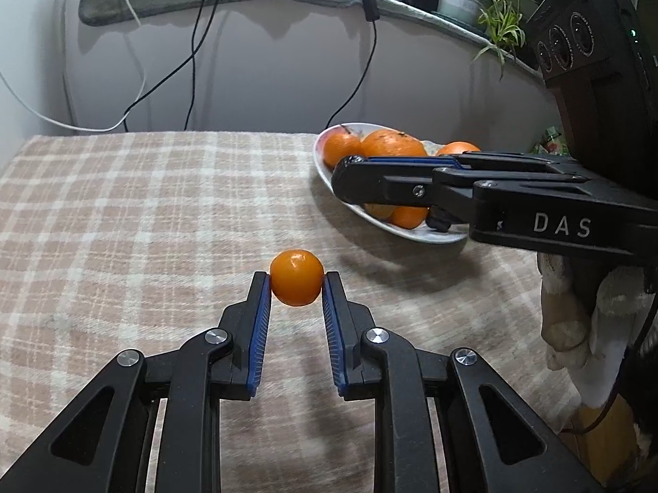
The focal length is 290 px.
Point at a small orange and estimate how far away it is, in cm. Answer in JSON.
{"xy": [295, 270], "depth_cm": 11.3}
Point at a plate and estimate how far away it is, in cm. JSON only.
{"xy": [422, 233], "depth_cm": 22.2}
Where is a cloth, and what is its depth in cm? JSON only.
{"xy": [108, 244], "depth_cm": 18.6}
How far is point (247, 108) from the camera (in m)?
0.474
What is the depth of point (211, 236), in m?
0.214
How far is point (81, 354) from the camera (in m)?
0.123
